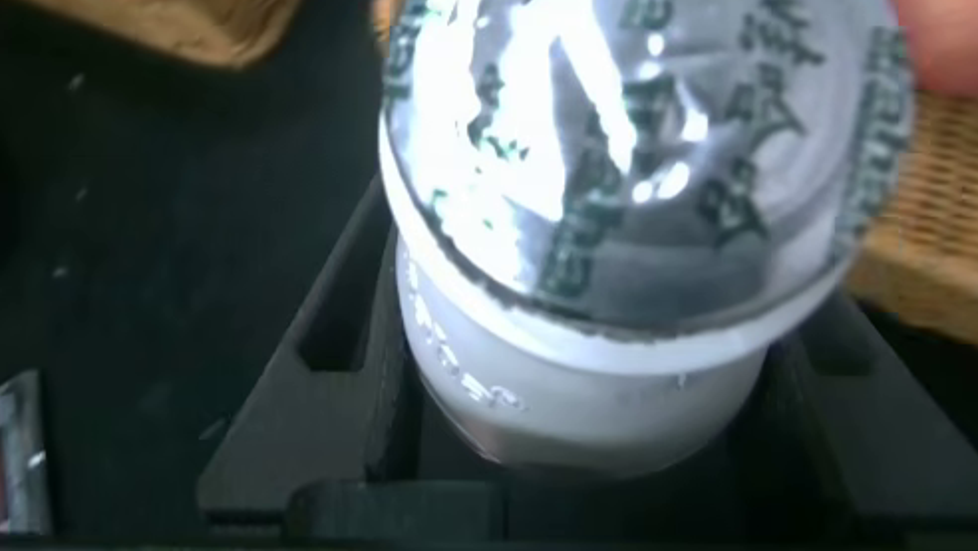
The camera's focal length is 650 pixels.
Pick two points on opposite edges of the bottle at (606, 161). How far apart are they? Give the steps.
Physical size ~ 5.2 cm
Edge pixels: (380, 143), (893, 186)
Apparent size = sqrt((893 - 380)**2 + (186 - 143)**2) = 515 px
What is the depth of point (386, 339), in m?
0.093
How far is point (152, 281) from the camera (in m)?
0.278
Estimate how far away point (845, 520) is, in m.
0.075
